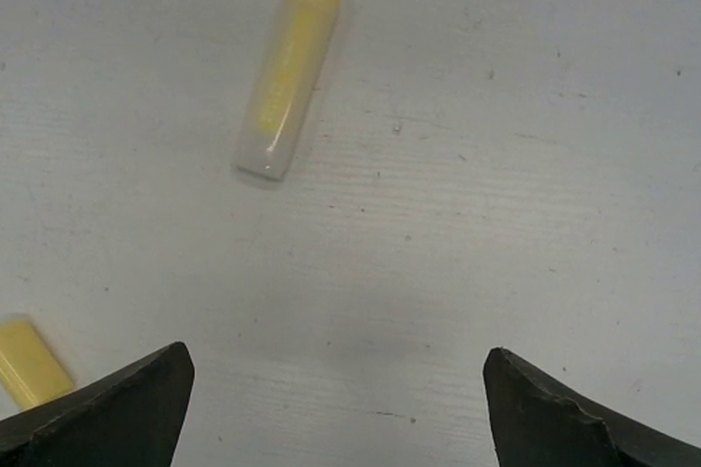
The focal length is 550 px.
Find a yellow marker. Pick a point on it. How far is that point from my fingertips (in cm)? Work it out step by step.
Where the fingertips would meet: pixel (336, 362), depth ~ 14.9 cm
Yellow marker: pixel (287, 74), depth ~ 23.2 cm
Ahead = object depth - fingertip depth = 23.2 - 14.9 = 8.3 cm
Right of the fingertips ~ -2.4 cm
Down from the fingertips ~ -11.2 cm
Distance = sqrt(ahead**2 + right**2 + down**2) = sqrt(8.3**2 + (-2.4)**2 + (-11.2)**2) = 14.1 cm
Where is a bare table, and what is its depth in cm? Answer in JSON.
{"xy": [587, 123], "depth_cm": 24.2}
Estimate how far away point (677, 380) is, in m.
0.250
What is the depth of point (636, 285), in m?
0.247
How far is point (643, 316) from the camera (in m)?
0.248
